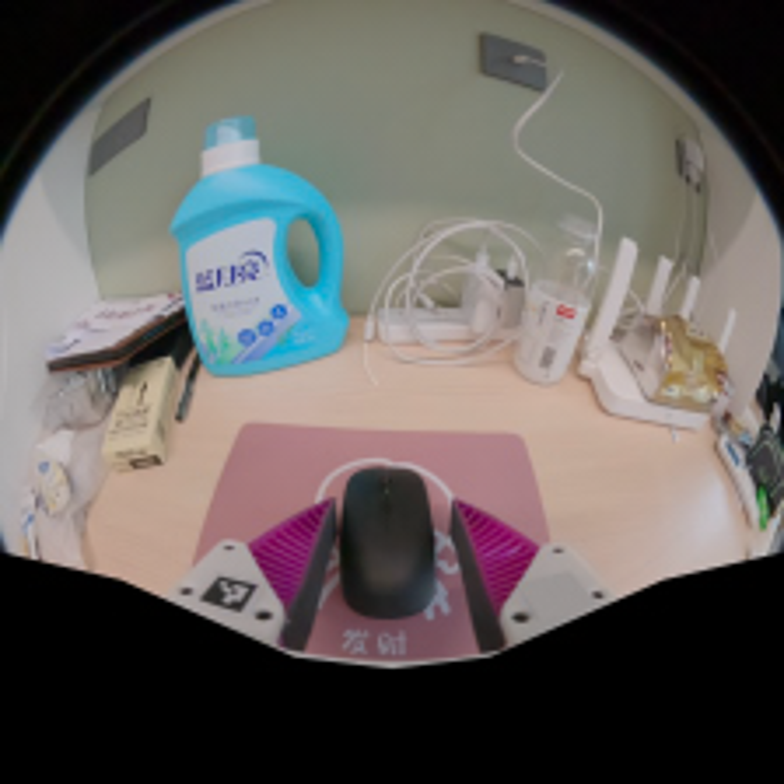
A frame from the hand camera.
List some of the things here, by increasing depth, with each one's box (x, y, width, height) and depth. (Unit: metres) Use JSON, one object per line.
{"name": "beige box", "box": [102, 357, 76, 112], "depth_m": 0.223}
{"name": "pink mouse pad", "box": [196, 424, 354, 241], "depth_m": 0.226}
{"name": "clear plastic bottle", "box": [514, 217, 84, 168], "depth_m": 0.251}
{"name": "blue detergent bottle", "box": [172, 116, 178, 258], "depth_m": 0.268}
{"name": "white cable", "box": [364, 217, 178, 147], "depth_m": 0.285}
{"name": "white wifi router", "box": [578, 238, 157, 192], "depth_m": 0.299}
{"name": "white power strip", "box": [378, 308, 140, 38], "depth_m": 0.356}

